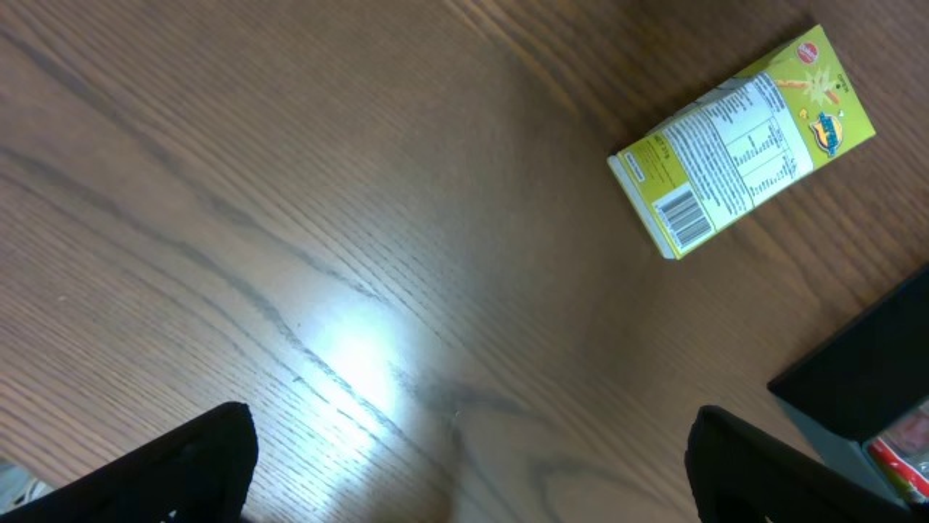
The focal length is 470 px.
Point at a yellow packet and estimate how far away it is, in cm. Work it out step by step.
Location: (778, 121)
Edge pixels: (637, 211), (846, 77)
Size in the image = √((846 − 637)² + (211 − 77)²) = 248 px
Actual size ≈ 15.1 cm
Distance from the camera = focal length × actual size ÷ size in the image = 470 × 15.1 ÷ 248 = 28.6 cm
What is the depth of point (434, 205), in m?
0.326
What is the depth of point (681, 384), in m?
0.342
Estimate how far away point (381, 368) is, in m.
0.340
